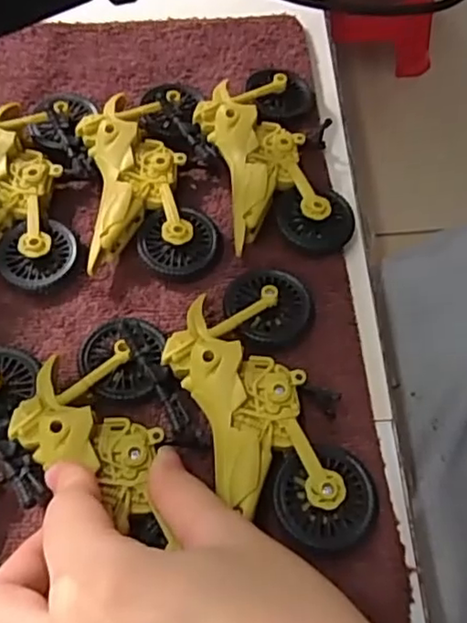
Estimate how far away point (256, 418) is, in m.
0.23
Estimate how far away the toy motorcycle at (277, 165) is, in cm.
30.5
